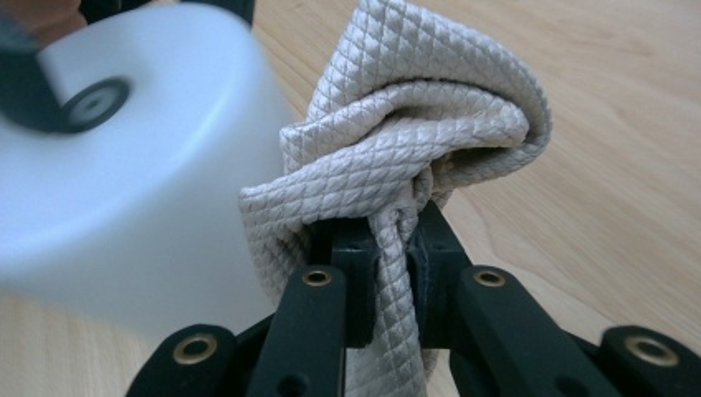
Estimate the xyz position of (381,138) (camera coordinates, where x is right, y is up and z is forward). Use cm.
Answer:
(0.7, 1.3, 7.9)

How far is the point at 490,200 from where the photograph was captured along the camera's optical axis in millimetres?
179

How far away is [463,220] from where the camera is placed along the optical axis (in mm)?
177

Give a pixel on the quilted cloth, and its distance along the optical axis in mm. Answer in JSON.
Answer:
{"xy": [412, 124], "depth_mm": 81}

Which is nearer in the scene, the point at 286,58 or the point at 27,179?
the point at 27,179

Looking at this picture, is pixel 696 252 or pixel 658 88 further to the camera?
pixel 658 88

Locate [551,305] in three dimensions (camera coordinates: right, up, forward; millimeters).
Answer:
(84, -44, 147)

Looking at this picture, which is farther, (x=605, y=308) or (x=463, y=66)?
(x=605, y=308)

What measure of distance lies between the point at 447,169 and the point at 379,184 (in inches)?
0.91

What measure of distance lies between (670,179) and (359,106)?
0.563 ft

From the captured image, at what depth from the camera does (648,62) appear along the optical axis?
0.674ft

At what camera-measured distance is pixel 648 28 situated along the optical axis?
22.0 centimetres

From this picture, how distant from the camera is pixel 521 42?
23.8 cm

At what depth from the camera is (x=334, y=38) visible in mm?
287

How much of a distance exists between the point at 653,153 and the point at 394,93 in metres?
0.17

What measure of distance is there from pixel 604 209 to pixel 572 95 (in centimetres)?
7.7

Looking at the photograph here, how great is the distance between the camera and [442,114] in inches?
3.19

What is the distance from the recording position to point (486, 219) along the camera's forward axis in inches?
6.88
